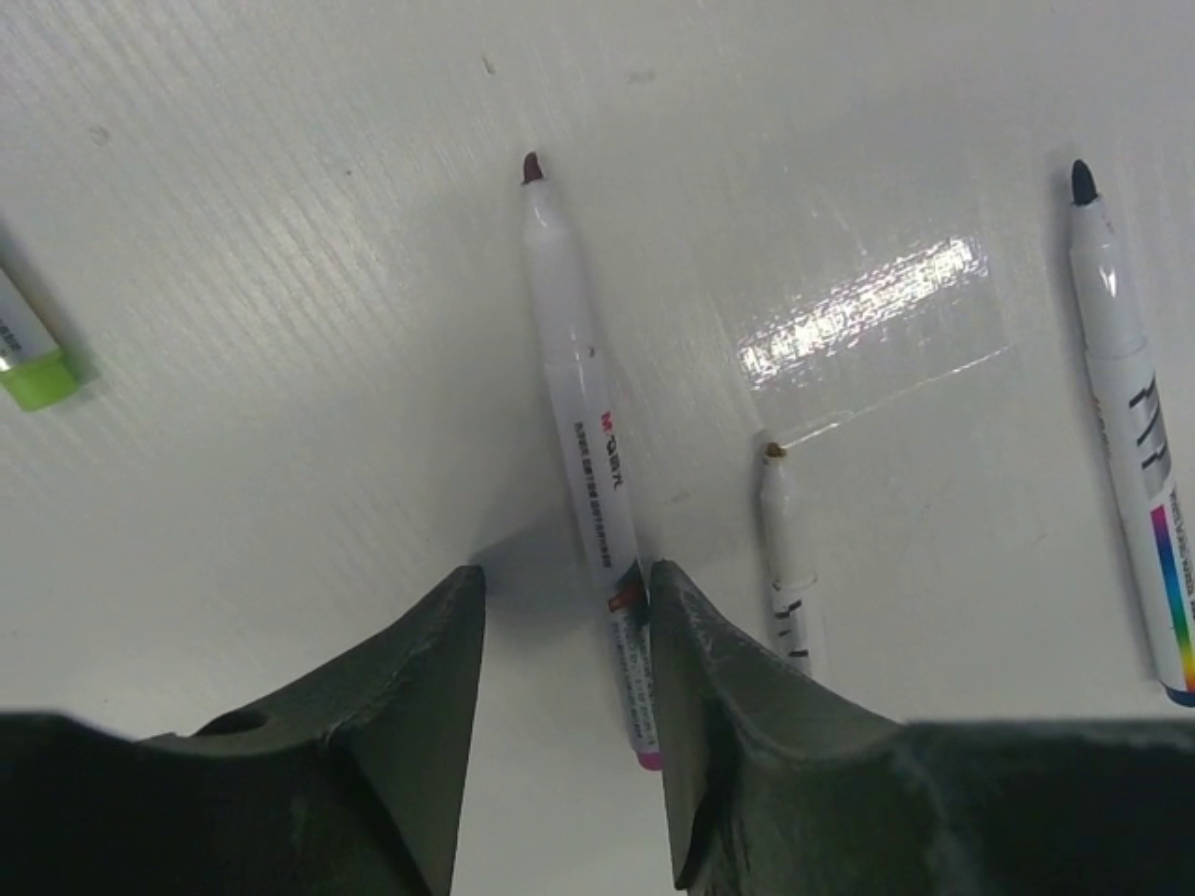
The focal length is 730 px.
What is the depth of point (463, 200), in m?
0.118
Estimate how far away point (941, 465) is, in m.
0.146
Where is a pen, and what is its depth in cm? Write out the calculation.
Location: (574, 368)
Edges: (566, 467), (619, 457)
Apparent size = sqrt((619 - 566)^2 + (467 - 457)^2) = 54 px
True size: about 1.0 cm
Depth = focal length * true size / apparent size = 730 * 1.0 / 54 = 13.5 cm
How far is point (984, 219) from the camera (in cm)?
12.5
